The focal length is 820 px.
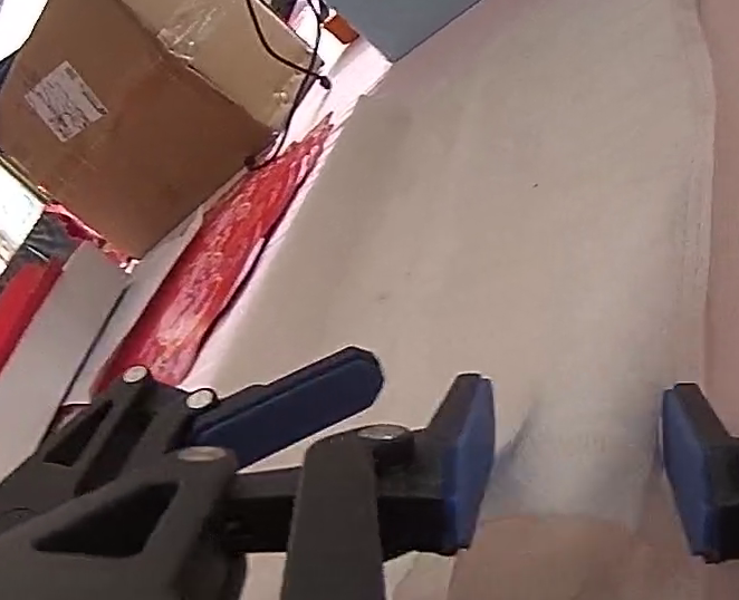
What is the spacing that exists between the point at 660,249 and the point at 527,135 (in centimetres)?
14.0

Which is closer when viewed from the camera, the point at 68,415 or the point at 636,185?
the point at 636,185

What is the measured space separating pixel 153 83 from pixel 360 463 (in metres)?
0.793

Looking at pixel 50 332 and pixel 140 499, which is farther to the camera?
pixel 50 332

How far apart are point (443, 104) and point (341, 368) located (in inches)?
10.77

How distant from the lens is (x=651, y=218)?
8.59 inches

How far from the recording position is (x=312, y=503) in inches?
3.32

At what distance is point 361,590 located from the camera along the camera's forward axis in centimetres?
6.9

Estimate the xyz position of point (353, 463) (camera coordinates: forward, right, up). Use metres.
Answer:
(0.093, -0.002, -0.018)

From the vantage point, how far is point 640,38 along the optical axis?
30.7cm

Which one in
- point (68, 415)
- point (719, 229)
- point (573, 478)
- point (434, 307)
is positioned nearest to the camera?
point (573, 478)

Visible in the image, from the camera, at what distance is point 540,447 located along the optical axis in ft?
0.614

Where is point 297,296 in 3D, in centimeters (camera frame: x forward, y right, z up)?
(45.0, -3.9, 0.2)

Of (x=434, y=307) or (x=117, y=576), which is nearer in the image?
(x=117, y=576)

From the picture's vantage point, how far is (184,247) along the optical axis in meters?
0.779

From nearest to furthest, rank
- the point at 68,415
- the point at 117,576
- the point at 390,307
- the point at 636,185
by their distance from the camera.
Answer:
1. the point at 117,576
2. the point at 636,185
3. the point at 390,307
4. the point at 68,415

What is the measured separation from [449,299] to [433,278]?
2.5cm

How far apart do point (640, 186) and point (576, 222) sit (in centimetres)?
2.2

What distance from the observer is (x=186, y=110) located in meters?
0.833

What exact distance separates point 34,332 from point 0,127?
303 millimetres

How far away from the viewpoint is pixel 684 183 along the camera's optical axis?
22.2 cm

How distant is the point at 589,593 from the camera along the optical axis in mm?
150

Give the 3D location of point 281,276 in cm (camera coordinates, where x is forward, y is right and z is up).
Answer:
(49.9, -5.3, 1.4)
